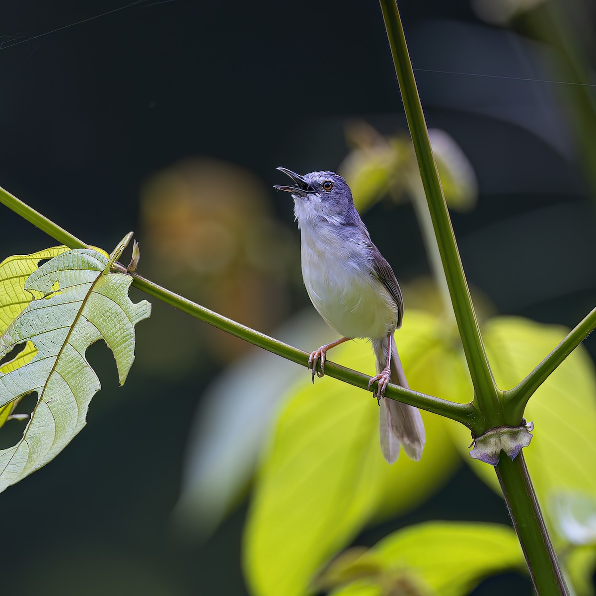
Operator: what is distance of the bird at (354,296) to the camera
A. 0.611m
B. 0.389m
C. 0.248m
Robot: B
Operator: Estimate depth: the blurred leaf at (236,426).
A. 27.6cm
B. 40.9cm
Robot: B
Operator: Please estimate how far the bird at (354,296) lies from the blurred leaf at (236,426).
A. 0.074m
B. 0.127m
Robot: A
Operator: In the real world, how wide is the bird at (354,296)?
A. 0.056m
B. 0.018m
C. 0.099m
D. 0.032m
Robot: D
